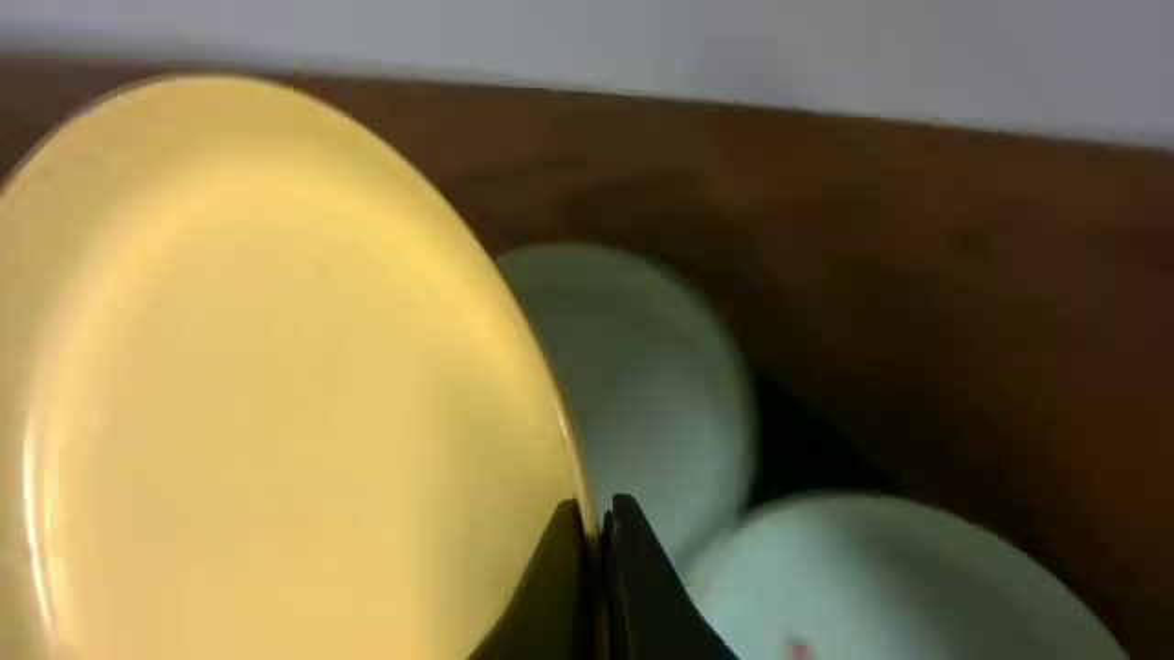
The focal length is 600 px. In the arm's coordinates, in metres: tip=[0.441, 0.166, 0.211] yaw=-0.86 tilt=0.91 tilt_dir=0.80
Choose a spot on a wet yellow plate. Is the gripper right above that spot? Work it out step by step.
Wet yellow plate: at (290, 468)
Going straight down, the gripper lands at: (632, 606)
Offset right in the picture ≈ -0.075 m
Offset up in the picture ≈ 0.022 m
Picture right, in the arm's axes = (cos(yaw), sin(yaw)) = (cos(-0.86), sin(-0.86)) = (0.652, -0.758)
Picture up, in the arm's axes = (-sin(yaw), cos(yaw)) = (0.758, 0.652)
Move = offset right × picture right + offset up × picture up = -0.075 × (0.652, -0.758) + 0.022 × (0.758, 0.652) = (-0.032, 0.071) m
Goal = tip + move = (0.441, 0.166) + (-0.032, 0.071) = (0.409, 0.237) m
Length of the move = √((-0.032)² + 0.071²) = 0.078 m
Lined up (within 0.02 m)? 0.078 ≥ 0.02, so no
